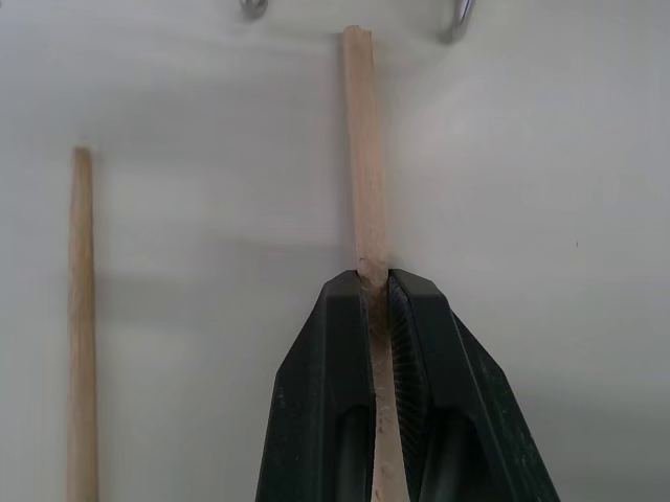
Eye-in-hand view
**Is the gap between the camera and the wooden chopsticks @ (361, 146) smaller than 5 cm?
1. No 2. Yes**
1.

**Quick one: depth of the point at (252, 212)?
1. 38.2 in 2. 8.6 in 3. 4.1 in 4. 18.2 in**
3.

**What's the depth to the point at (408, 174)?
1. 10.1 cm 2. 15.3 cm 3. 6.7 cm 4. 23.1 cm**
1.

